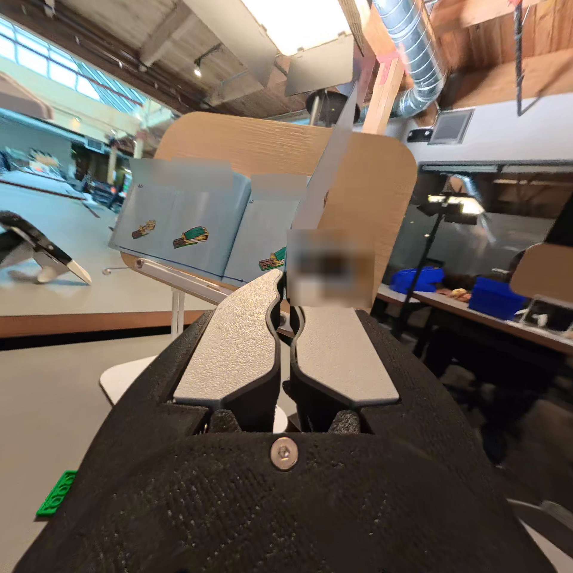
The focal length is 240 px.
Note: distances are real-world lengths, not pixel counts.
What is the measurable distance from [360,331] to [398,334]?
1579mm

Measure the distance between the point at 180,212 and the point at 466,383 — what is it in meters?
2.229

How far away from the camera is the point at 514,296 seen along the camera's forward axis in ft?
3.874

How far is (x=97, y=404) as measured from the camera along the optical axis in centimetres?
28.0

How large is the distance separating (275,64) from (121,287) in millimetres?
4397

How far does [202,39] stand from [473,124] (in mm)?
4112

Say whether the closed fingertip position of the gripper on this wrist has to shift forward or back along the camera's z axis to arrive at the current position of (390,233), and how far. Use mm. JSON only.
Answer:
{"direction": "forward", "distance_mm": 96}

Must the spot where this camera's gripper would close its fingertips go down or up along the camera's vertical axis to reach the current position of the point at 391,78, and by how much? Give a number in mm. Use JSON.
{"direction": "up", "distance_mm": 2065}

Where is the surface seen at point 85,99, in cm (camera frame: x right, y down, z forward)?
(-414.1, -385.8, 495.3)

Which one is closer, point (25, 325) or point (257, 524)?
point (257, 524)

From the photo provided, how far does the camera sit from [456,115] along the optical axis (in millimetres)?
3081

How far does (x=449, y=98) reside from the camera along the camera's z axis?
3115 mm

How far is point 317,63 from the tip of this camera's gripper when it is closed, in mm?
566

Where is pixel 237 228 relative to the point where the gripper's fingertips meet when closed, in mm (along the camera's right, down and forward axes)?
(-57, -58, 136)

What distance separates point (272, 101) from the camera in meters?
4.968

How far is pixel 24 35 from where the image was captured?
4.039 m

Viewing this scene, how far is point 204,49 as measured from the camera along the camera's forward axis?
3.899m

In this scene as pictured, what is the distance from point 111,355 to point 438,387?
43.8cm

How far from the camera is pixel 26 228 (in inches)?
15.54

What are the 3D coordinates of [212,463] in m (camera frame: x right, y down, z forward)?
(-0.015, 0.035, 0.047)

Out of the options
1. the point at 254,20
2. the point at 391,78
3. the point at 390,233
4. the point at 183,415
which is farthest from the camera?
the point at 391,78

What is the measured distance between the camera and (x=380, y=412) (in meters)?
0.061

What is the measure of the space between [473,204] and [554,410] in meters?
2.469

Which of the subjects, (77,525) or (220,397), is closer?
(77,525)

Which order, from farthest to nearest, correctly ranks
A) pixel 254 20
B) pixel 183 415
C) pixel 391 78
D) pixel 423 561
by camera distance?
1. pixel 391 78
2. pixel 254 20
3. pixel 183 415
4. pixel 423 561

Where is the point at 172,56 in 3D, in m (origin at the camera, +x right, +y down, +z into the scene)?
(-2.047, -4.108, 4.300)

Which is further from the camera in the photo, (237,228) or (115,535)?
(237,228)
